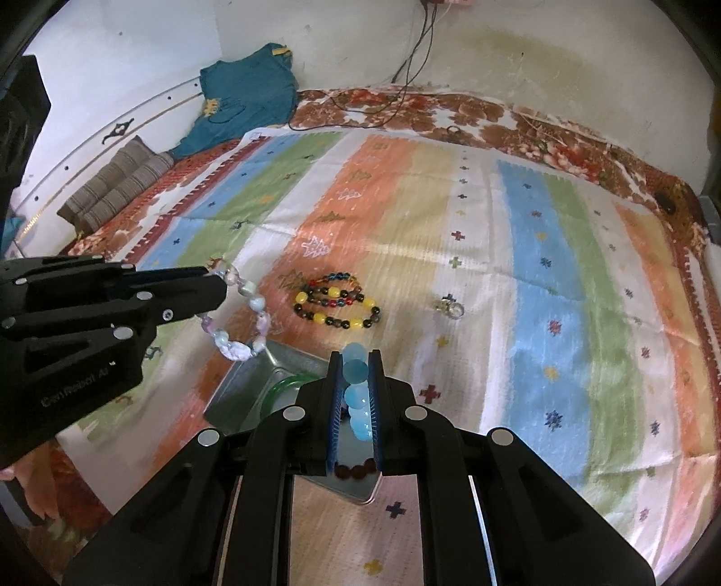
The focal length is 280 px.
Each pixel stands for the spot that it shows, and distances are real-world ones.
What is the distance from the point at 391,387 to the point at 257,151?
0.73 meters

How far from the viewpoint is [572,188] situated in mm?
479

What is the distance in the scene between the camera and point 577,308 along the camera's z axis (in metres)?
0.29

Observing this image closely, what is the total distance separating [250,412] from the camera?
234mm

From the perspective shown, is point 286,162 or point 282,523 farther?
point 286,162

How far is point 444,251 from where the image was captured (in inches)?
14.05

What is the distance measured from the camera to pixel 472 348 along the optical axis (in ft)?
0.89

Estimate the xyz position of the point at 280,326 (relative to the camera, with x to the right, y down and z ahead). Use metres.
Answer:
(-0.089, 0.035, 0.304)

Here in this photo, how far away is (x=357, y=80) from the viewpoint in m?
0.80

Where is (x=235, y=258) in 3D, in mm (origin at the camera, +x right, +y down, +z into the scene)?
(-182, -55, 377)

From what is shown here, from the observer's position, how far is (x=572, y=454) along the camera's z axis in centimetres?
18.3

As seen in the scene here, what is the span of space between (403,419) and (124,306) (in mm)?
102

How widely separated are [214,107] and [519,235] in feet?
3.38

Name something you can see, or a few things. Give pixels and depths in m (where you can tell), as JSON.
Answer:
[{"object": "striped bedspread", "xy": [563, 279], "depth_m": 0.319}, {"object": "pale pink-and-white stone bracelet", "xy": [245, 324]}, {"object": "green bangle", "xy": [281, 387]}, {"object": "metal tray", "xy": [252, 383], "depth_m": 0.232}, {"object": "dark red bead bracelet", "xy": [355, 470]}]

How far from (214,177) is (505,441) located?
718mm

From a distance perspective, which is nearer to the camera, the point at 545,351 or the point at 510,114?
the point at 545,351

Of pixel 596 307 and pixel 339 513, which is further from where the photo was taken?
pixel 596 307

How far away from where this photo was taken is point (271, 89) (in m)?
0.76
